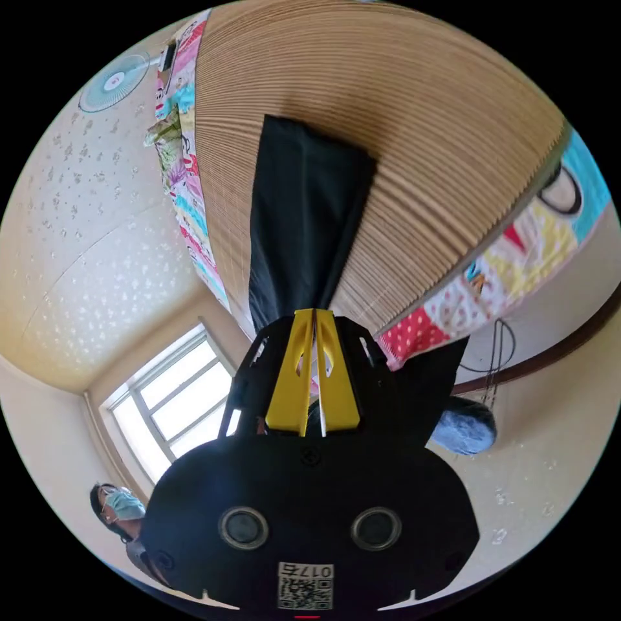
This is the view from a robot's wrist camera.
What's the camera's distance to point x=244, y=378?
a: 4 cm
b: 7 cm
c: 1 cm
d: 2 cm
b
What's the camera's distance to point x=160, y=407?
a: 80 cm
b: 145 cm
b
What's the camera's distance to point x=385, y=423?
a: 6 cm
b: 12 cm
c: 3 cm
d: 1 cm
a
